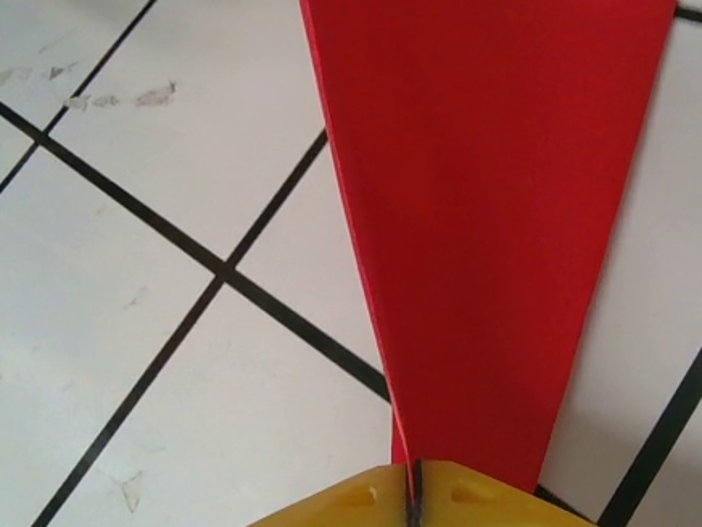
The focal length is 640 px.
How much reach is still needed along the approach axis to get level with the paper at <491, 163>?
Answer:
5.8 cm
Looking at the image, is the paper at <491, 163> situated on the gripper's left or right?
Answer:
right
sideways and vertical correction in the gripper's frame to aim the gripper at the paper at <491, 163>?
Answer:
1.6 cm to the right; 3.3 cm up
